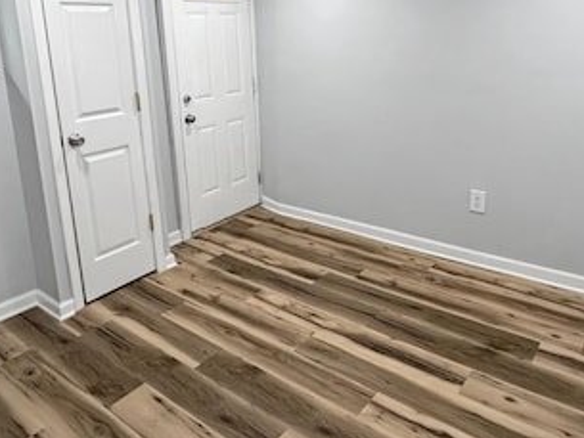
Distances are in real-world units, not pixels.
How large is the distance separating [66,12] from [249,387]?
2028 mm

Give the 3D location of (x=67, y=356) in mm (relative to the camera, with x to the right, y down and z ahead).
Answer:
(-1052, 611, 2429)

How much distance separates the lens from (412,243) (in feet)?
10.8

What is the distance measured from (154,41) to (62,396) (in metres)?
2.06

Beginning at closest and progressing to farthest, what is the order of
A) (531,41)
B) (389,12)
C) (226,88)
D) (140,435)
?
1. (140,435)
2. (531,41)
3. (389,12)
4. (226,88)

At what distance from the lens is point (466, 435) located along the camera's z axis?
188 centimetres

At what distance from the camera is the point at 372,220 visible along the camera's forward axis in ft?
11.4

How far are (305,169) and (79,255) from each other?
172cm

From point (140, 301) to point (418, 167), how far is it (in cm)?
190

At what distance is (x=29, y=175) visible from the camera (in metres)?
2.57

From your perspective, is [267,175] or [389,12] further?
[267,175]

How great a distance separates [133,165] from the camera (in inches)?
113

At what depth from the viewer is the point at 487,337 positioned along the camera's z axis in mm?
2376

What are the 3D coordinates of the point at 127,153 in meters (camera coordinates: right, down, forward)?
(-0.98, -0.42, 2.82)

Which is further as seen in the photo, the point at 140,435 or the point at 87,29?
the point at 87,29

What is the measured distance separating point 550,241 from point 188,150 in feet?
7.99

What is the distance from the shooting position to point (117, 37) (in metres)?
2.56

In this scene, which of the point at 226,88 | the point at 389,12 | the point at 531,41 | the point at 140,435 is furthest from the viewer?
the point at 226,88

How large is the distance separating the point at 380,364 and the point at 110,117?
6.35ft

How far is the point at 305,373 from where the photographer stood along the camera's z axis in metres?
2.24

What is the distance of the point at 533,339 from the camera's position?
234 centimetres

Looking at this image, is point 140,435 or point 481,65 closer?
point 140,435

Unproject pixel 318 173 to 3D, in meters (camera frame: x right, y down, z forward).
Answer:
(0.21, -0.39, 3.63)
